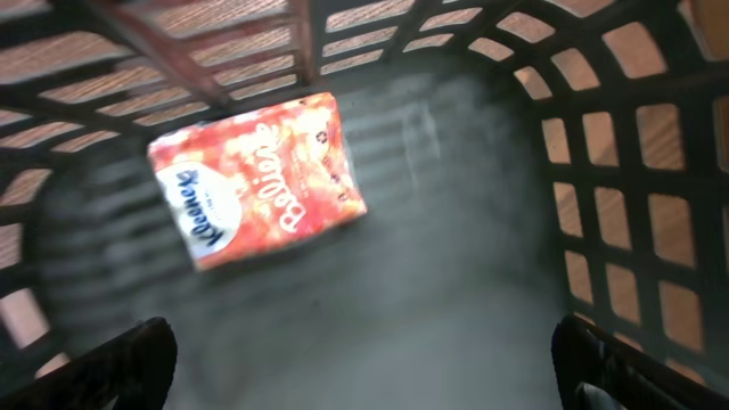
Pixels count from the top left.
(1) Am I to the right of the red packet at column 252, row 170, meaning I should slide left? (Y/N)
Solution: Y
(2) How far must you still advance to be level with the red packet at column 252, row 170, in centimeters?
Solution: 6.2 centimeters ahead.
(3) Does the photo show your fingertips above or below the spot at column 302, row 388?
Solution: The fingertips appear above the spot at column 302, row 388 in the photo.
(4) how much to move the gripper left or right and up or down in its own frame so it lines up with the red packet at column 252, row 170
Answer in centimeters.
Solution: Move 4.2 centimeters to the left and 2.2 centimeters up.
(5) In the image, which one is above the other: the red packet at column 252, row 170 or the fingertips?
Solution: In the image, the red packet at column 252, row 170 is above the fingertips.
